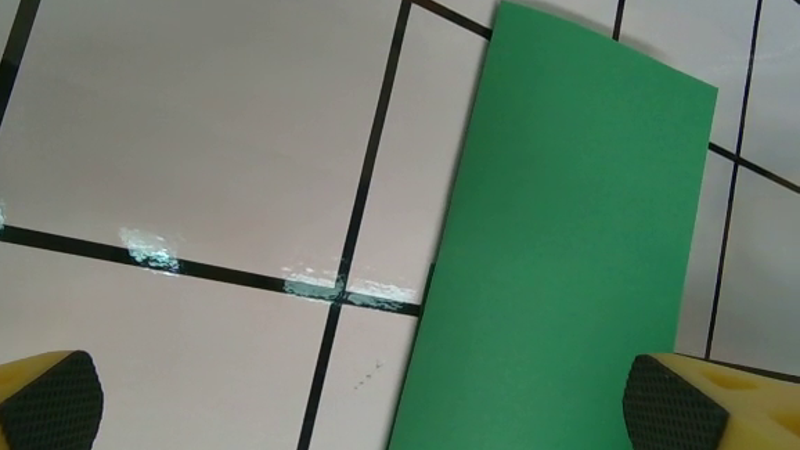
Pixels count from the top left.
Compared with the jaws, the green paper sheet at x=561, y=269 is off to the right.
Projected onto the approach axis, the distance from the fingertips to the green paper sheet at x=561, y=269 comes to 0.104 meters.
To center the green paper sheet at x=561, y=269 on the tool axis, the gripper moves 0.077 meters to the right and 0.052 meters down.
